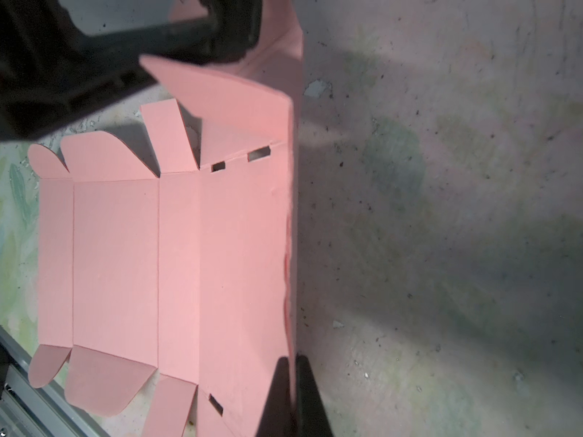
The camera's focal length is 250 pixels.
- What is the depth value of the spot at (58,63)? I need it in centimeters. Answer in JSON.
- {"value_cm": 7.4}
- Find out if the spot at (229,199) is farther than 7 cm from the camera
Answer in JSON.
- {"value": true}
- Does the spot at (460,199) lie beyond 5.7 cm of the camera? Answer in JSON.
- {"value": true}
- Check whether the distance from the camera to the spot at (449,30) exceeds 8 cm. Answer in JSON.
- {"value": true}
- Camera-wise, the spot at (461,382) or the spot at (209,310), which is closer? Answer in JSON.
- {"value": "spot at (461,382)"}
- The spot at (299,377) and the spot at (209,310): distance? I need it in centimeters. Answer in JSON.
- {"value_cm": 10.4}
- Depth of the spot at (299,377) from the viewer? I need it in centimeters. Answer in JSON.
- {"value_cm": 7.9}
